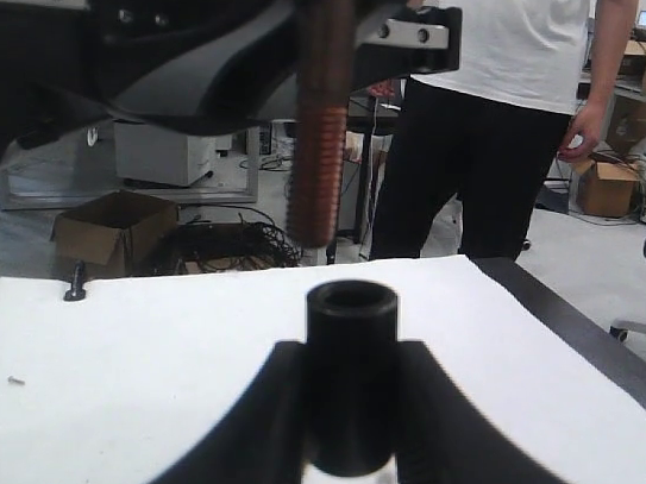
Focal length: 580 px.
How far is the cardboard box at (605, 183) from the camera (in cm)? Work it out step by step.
Actual span ≈ 32.0 cm
Edge pixels: (601, 215), (608, 164)
Span in pixels = √((608 - 601)² + (215 - 164)²) = 51 px
Distance from the camera = focal length · actual span / span in pixels = 580 · 32.0 / 51 = 363.9 cm
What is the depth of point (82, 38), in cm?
15.1
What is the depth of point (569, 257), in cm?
280.9
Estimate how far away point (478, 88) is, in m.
1.193
